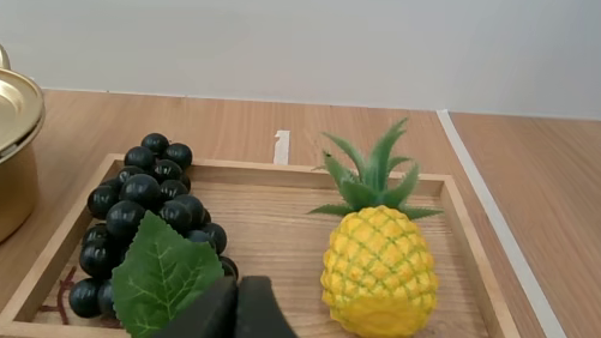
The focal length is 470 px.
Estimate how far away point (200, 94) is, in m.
0.488
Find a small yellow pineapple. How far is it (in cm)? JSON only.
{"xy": [379, 267], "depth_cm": 21.7}
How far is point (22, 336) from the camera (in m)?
0.221
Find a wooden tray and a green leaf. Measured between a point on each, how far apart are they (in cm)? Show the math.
Wooden tray: pixel (280, 264), depth ≈ 28.9 cm
Green leaf: pixel (164, 272), depth ≈ 22.0 cm
Offset across the image ≈ 5.3 cm
Depth offset = 28.9 - 22.0 = 6.9 cm
Distance = √(offset across the image² + depth offset²) = √(5.3² + 6.9²) = 8.7 cm
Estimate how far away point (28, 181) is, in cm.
31.0
